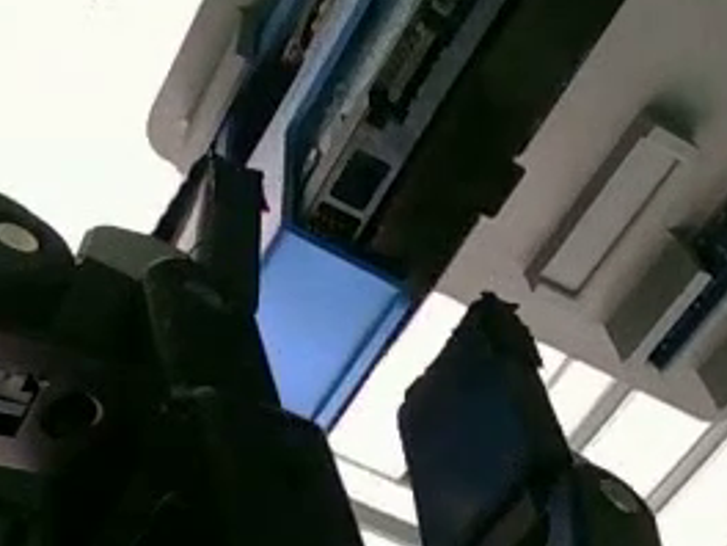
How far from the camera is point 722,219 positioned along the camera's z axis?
320mm

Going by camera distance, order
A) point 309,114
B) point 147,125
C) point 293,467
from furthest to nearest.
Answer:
1. point 147,125
2. point 309,114
3. point 293,467

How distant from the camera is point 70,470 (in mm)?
103

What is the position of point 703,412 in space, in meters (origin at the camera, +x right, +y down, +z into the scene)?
(0.109, 0.045, 0.359)

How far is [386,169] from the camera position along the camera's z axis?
6.02 inches

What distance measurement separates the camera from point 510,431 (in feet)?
0.428

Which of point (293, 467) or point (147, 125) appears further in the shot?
point (147, 125)

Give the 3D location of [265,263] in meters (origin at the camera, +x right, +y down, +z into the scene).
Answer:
(-0.014, -0.001, 0.155)

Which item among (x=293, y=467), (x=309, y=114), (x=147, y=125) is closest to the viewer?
(x=293, y=467)

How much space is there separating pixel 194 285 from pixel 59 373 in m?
0.019

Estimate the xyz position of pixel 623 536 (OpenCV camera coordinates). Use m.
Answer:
(0.027, 0.027, 0.114)

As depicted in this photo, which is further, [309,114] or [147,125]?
[147,125]

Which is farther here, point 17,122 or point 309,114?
point 17,122

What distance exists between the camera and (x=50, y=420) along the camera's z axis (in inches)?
4.00

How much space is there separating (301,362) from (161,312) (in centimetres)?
5.4

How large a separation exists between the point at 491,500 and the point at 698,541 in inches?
11.57

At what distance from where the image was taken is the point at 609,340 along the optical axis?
0.333 metres

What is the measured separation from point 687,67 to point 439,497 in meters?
0.200

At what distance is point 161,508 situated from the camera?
0.090 metres

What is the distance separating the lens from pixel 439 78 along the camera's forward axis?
0.148m

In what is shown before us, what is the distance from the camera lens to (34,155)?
31.3 cm

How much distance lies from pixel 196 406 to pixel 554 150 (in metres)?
0.236
